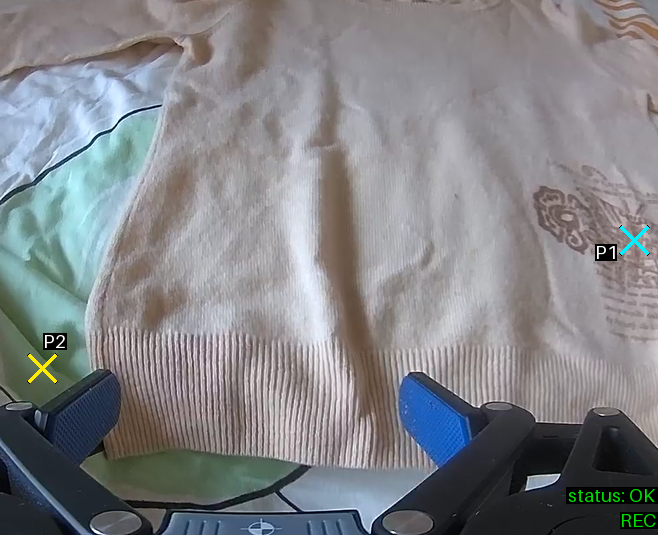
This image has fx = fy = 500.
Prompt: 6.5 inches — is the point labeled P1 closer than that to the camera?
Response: no

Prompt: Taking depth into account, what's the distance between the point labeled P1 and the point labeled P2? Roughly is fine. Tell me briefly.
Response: 13 inches

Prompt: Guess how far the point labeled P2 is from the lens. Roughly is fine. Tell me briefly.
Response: It's roughly 7 inches from the lens.

